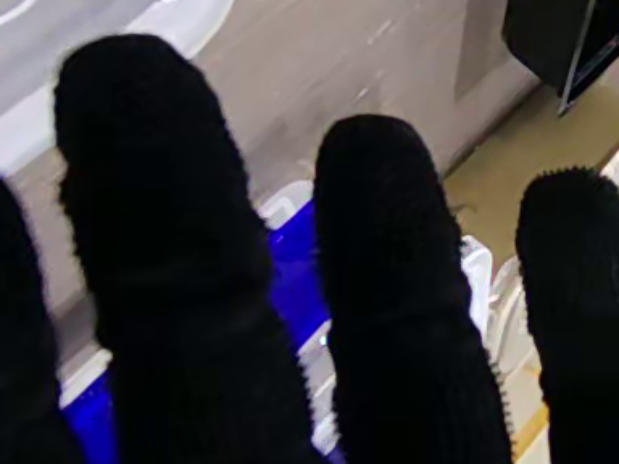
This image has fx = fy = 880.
the point at (226, 26) distance from lens: 8.7 inches
farther of the point at (102, 16) and the point at (439, 2): the point at (439, 2)
measured depth of the point at (357, 71): 11.0 inches
the point at (502, 207) distance from viewpoint: 14.8 inches
